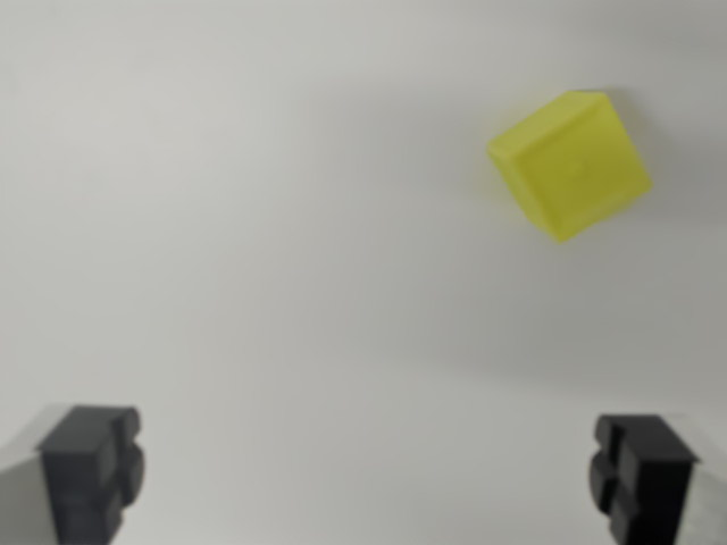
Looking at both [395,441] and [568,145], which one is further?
[395,441]

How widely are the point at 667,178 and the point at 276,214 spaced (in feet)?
0.76

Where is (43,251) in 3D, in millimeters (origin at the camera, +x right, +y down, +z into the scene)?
(-201, -14, 354)

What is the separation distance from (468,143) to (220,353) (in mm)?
204

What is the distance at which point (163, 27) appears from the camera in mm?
319

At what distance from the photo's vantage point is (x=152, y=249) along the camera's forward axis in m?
0.35

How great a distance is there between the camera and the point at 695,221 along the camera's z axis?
1.143 feet

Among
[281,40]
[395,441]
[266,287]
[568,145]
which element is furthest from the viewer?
[395,441]

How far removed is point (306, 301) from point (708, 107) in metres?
0.26

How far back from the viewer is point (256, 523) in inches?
16.22

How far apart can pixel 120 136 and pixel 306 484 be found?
0.839 feet

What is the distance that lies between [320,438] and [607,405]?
0.19 metres

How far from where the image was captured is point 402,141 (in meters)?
0.34

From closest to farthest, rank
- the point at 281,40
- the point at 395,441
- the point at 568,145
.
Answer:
the point at 568,145 → the point at 281,40 → the point at 395,441

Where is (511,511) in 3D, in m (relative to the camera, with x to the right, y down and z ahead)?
(0.099, 0.168, 0.409)

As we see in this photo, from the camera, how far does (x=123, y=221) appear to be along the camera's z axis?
34.9cm

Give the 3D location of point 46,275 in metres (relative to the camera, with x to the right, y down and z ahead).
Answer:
(-0.202, 0.001, 0.358)

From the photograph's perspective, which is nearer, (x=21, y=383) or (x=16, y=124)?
(x=16, y=124)

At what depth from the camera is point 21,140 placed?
336 mm

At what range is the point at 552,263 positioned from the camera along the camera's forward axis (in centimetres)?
35.7

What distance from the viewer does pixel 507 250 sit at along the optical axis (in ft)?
1.16

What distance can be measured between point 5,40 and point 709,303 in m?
0.44

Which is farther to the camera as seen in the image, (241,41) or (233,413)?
(233,413)
